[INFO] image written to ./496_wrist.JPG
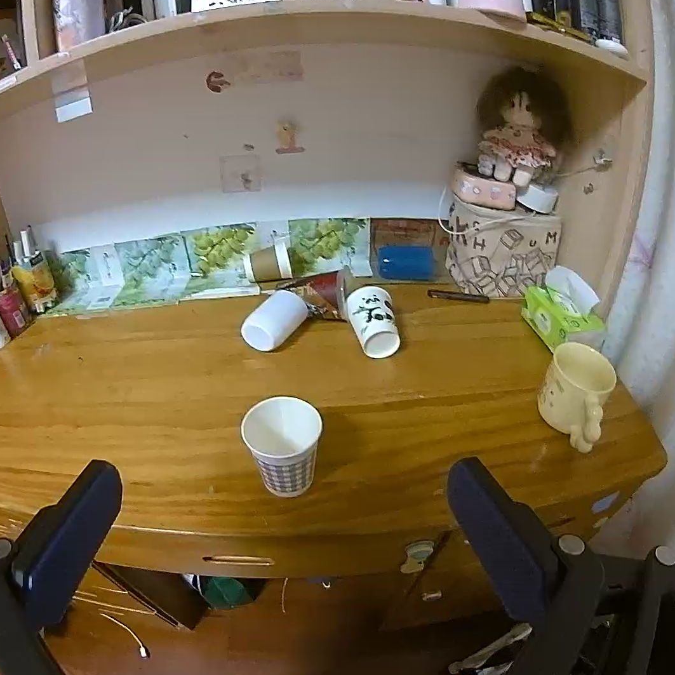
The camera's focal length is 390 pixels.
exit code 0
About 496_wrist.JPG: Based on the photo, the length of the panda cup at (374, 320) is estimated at 4 in.
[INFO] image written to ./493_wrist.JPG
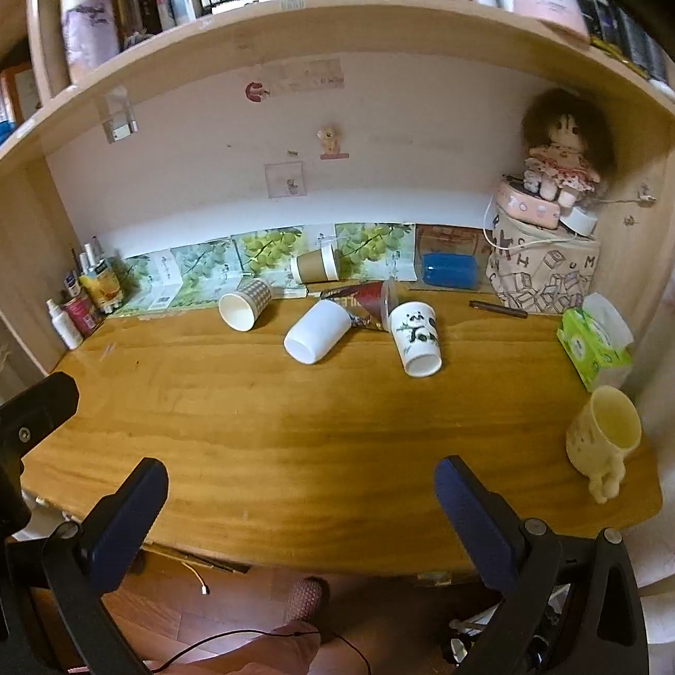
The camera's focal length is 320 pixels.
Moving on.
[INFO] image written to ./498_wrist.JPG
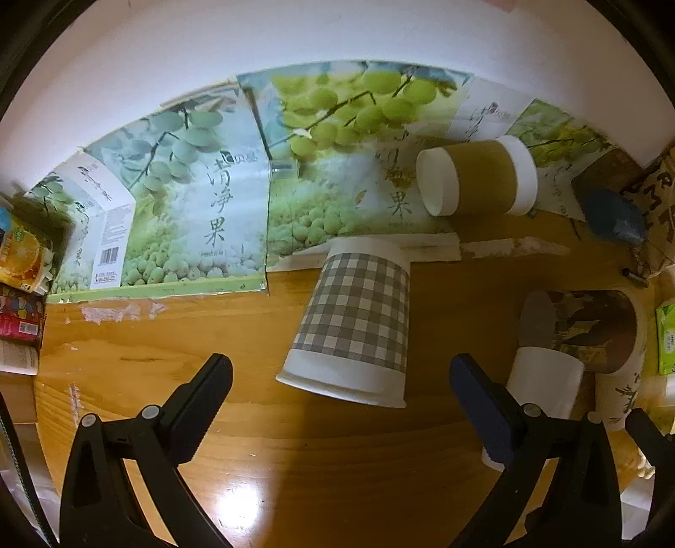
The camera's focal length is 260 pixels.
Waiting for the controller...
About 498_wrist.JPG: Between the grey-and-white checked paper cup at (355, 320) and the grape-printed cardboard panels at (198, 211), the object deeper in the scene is the grape-printed cardboard panels.
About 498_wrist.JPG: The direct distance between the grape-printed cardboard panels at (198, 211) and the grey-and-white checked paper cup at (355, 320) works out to 7 in.
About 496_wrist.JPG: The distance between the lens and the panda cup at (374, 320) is 20 in.
